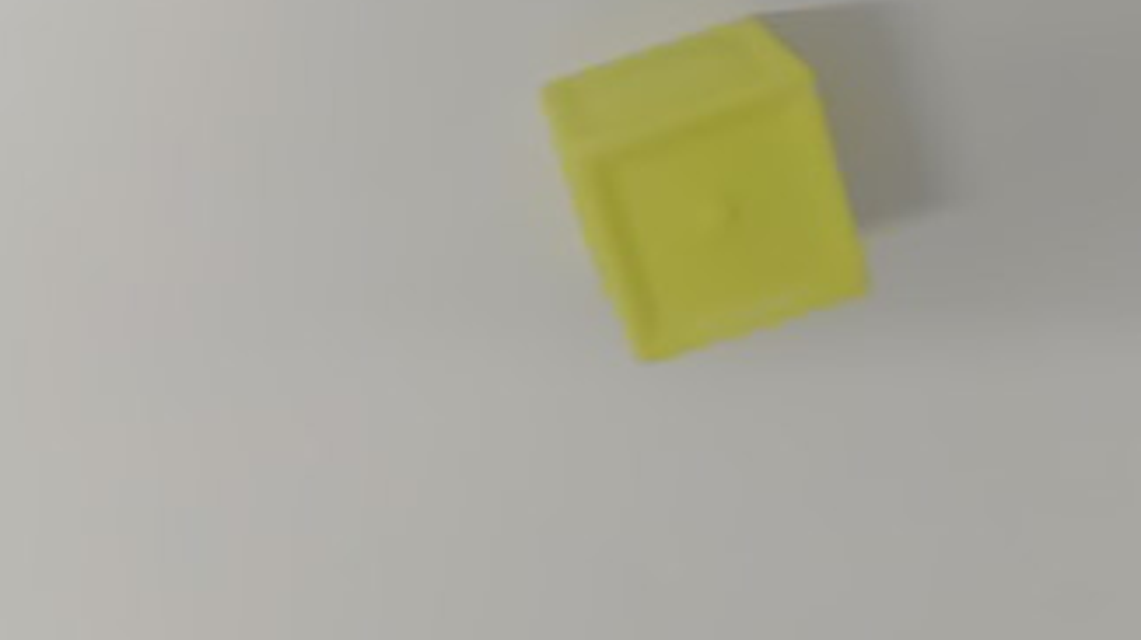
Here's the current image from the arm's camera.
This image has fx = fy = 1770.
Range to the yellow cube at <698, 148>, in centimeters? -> 38.4
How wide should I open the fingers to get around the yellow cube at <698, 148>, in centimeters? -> 5.5
